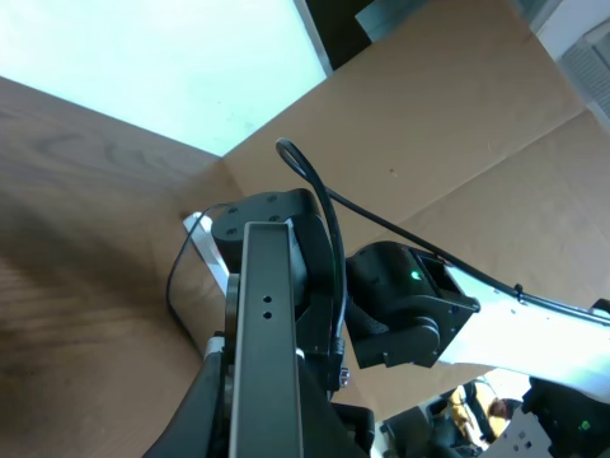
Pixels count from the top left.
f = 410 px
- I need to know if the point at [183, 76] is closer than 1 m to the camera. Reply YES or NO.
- YES
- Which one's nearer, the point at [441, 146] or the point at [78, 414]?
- Of the two, the point at [441, 146] and the point at [78, 414], the one nearest the camera is the point at [78, 414].
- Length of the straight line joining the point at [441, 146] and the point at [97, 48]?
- Measured in 3D, the distance from the point at [441, 146] to the point at [97, 48] is 0.784 m.
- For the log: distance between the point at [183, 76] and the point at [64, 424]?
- In the real scene, the point at [183, 76] and the point at [64, 424] are separated by 0.599 m, point to point.
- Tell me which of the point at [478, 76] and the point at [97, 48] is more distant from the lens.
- Of the point at [478, 76] and the point at [97, 48], the camera is farther from the point at [478, 76].
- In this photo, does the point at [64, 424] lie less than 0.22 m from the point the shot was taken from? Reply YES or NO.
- NO
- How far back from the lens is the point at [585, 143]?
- The z-distance from the camera to the point at [585, 143] is 0.964 m.
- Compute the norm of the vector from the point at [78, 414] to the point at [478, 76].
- Between the point at [78, 414] and the point at [478, 76], the distance is 1.039 m.
